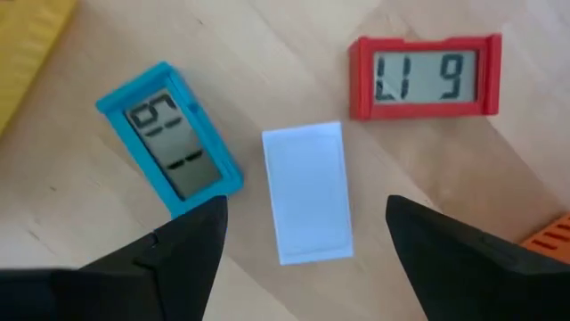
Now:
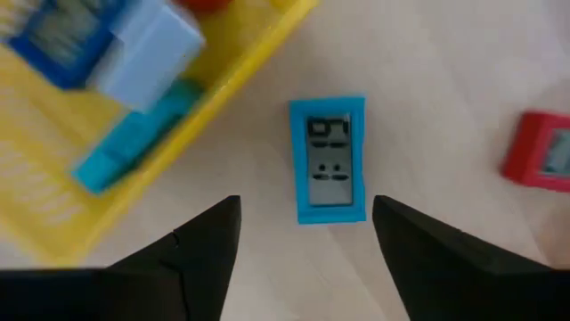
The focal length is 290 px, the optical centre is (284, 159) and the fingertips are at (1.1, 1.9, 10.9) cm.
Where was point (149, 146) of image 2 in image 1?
out of view
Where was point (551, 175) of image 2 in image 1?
[391, 103]
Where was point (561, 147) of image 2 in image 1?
[386, 71]
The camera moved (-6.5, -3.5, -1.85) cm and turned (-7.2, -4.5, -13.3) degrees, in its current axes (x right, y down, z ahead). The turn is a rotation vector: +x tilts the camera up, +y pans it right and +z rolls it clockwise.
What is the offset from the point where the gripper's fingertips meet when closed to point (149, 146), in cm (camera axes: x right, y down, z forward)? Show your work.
In image 1: out of view, so can't triangulate
Depth by eye ≈ 12.4 cm
Right of the camera = (x − centre x) × depth / focal length = (149 − 284) × 12.4 / 290 = -5.8 cm
Down from the camera = (y − centre y) × depth / focal length = (146 − 159) × 12.4 / 290 = -0.6 cm
Offset = (right, down, depth) − fingertips = (-5.8, -0.6, 12.4) − (1.1, 1.9, 10.9) = (-6.9, -2.5, 1.5) cm
Would the fingertips close on that exact spot? no
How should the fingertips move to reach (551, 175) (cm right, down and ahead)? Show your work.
In image 1: (391, 103)
Lens distortion: small
With the camera's turn undone = (391, 103) rotated by (7.2, 4.5, 13.3) degrees = (436, 93)
Parallax in x = 436 − 551 = -115 px
Pixels from centre = 436 − 284 = 152 px
Depth = (focal length × move right − pixels from centre × move ahead) / parallax = (290 × (-6.5) − 152 × (-1.85)) / (-115) = (-1885 − (-281.2)) / (-115) = -1603.8 / (-115) = 13.9 cm
Right of the camera ≈ 13.0 cm
Down from the camera ≈ 0.8 cm
Offset = (right, down, depth) − fingertips = (13.0, 0.8, 13.9) − (1.1, 1.9, 10.9) = (11.9, -1.1, 3.0) cm
Would the fingertips close on that exact spot? no
